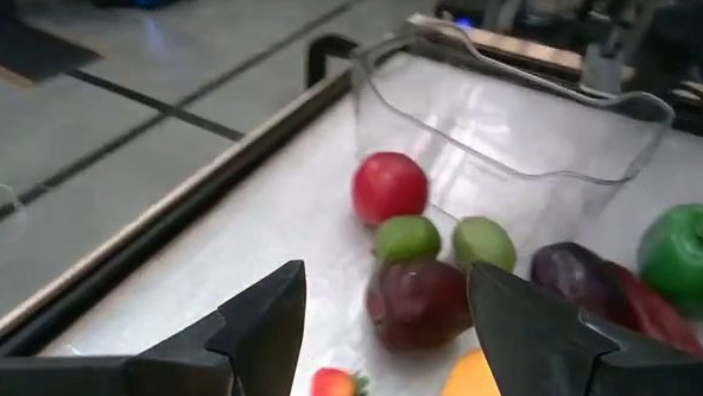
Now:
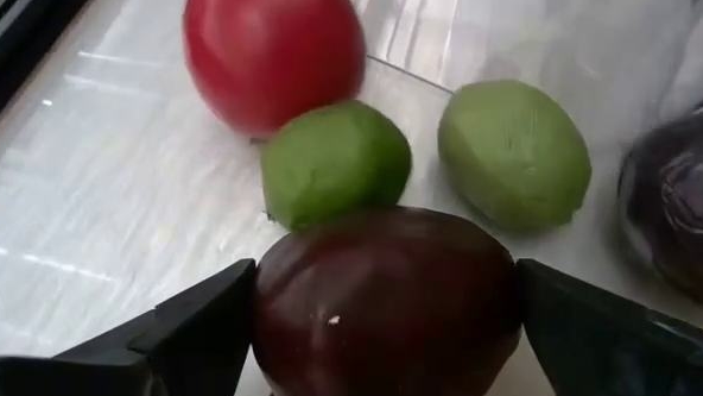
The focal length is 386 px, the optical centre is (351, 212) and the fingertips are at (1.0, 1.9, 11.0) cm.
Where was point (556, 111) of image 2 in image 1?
[501, 231]
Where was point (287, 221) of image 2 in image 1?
[384, 256]
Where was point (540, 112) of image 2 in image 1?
[494, 230]
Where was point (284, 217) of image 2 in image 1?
[381, 254]
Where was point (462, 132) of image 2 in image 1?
[462, 233]
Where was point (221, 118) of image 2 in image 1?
[359, 211]
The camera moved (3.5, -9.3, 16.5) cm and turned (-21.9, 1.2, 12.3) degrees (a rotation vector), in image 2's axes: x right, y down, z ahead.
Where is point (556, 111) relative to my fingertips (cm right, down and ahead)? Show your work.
Same point in image 1: (501, 231)
Lens distortion: small
With the camera's turn undone = (501, 231) rotated by (21.9, -1.2, -12.3) degrees = (486, 45)
Disparity in x = 486 − 556 = -70 px
Pixels from centre = 486 − 351 = 135 px
Depth = (focal length × move right − pixels from centre × move ahead) / disparity = (386 × 3.5 − 135 × 16.5) / (-70) = (1351 − 2227.5) / (-70) = -876.5 / (-70) = 12.5 cm
Right of the camera = (x − centre x) × depth / focal length = (556 − 351) × 12.5 / 386 = 6.6 cm
Down from the camera = (y − centre y) × depth / focal length = (111 − 212) × 12.5 / 386 = -3.3 cm
From the fingertips = (right, down, depth) − fingertips = (6.6, -3.3, 12.5) − (1.0, 1.9, 11.0) = (5.6, -5.2, 1.5) cm
Is that point where the fingertips would close? no
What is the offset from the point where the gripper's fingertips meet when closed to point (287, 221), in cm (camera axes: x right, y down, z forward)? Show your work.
Same point in image 1: (384, 256)
Lens distortion: small
With the camera's turn undone = (384, 256) rotated by (21.9, -1.2, -12.3) degrees = (369, 99)
Disparity in y = 99 − 221 = -122 px
Pixels from centre = 99 − 212 = -113 px
Depth = (focal length × move down − pixels from centre × move ahead) / disparity = (386 × (-9.3) − (-113) × 16.5) / (-122) = (-3589.8 − (-1864.5)) / (-122) = -1725.3 / (-122) = 14.1 cm
Right of the camera = (x − centre x) × depth / focal length = (287 − 351) × 14.1 / 386 = -2.3 cm
Down from the camera = (y − centre y) × depth / focal length = (221 − 212) × 14.1 / 386 = 0.3 cm
From the fingertips = (right, down, depth) − fingertips = (-2.3, 0.3, 14.1) − (1.0, 1.9, 11.0) = (-3.3, -1.6, 3.1) cm
Is that point where the fingertips would close? no
